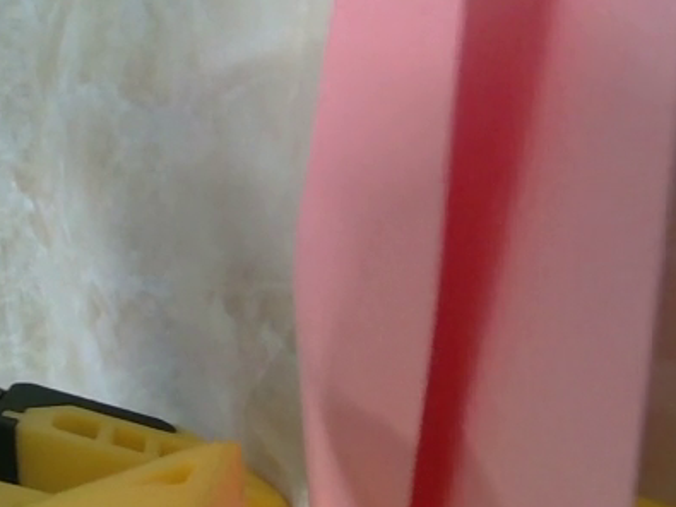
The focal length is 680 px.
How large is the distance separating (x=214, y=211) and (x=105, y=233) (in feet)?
0.236

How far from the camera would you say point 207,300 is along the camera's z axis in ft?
0.553

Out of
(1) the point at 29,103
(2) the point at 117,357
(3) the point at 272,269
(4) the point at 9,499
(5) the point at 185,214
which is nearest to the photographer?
(4) the point at 9,499

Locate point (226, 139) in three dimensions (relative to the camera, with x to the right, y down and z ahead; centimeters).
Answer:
(-2.6, -2.6, 15.4)

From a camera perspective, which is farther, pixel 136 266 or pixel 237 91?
pixel 136 266

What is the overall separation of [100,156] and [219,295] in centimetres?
8.1

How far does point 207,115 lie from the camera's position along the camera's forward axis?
15.9 centimetres

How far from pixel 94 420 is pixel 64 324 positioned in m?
0.125

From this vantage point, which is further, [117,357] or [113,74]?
[117,357]

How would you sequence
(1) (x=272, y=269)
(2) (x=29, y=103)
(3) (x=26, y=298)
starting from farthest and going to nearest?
(3) (x=26, y=298), (2) (x=29, y=103), (1) (x=272, y=269)

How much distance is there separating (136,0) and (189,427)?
118 mm

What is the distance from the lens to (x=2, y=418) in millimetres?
132

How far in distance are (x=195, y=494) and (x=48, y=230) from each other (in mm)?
215

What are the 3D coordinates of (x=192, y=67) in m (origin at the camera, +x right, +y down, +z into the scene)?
(-0.036, -0.045, 0.162)

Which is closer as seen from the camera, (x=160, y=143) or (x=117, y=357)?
(x=160, y=143)

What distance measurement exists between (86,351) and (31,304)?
6.6 cm

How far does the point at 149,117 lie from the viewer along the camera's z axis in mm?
183

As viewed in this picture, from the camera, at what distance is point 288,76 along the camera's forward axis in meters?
0.133

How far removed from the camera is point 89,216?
0.226 meters

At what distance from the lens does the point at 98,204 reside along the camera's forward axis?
22.0 cm

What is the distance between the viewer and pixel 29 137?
0.271 m

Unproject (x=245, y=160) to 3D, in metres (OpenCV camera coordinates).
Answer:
(-0.020, -0.021, 0.148)

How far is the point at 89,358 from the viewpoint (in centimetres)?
24.1
